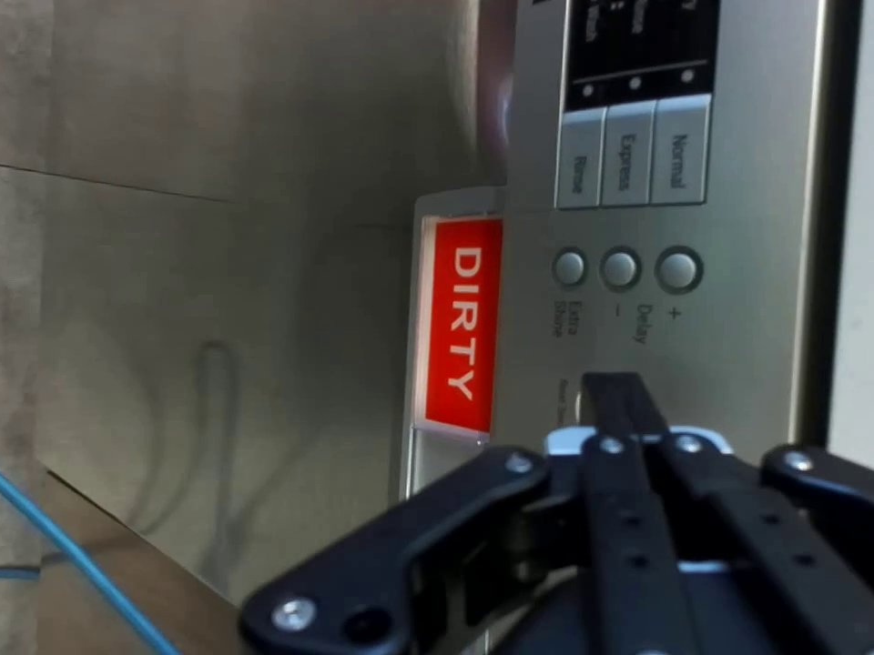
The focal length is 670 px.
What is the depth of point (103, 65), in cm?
55.6
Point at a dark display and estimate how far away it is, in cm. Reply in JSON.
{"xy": [641, 48], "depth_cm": 19.0}
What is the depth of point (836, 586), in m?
0.082
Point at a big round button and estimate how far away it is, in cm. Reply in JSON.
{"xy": [621, 265], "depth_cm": 19.2}
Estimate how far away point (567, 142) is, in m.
0.203
